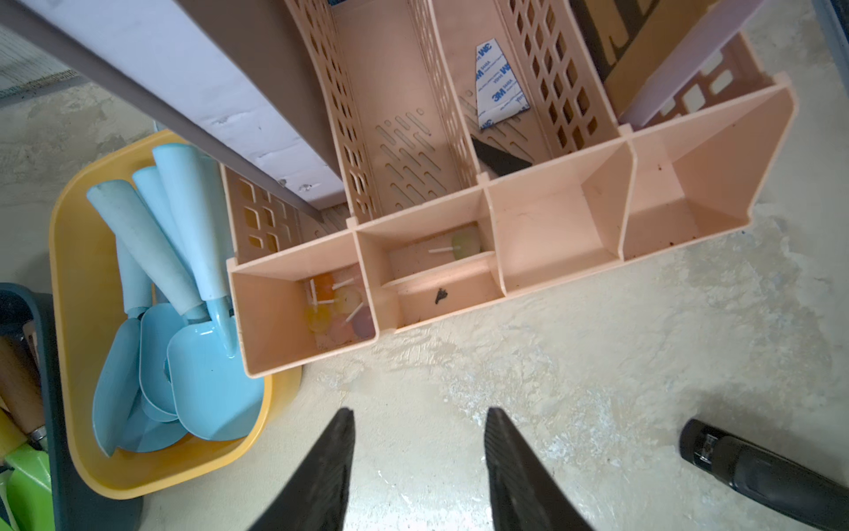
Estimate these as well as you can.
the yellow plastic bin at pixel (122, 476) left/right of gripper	left
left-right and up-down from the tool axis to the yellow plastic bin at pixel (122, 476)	left 218 millimeters / down 139 millimeters
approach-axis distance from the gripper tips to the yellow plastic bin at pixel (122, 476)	65 millimeters
